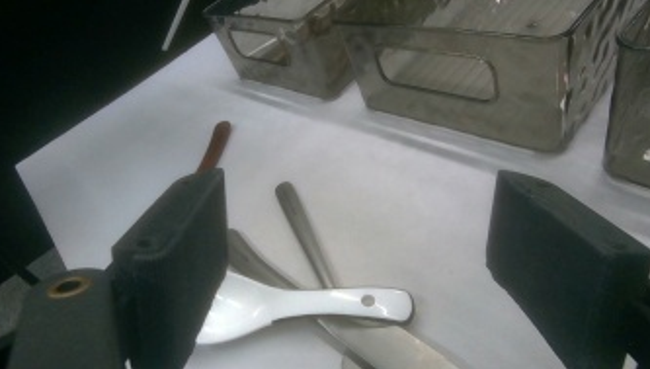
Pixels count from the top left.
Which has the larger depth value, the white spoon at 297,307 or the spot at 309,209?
The spot at 309,209
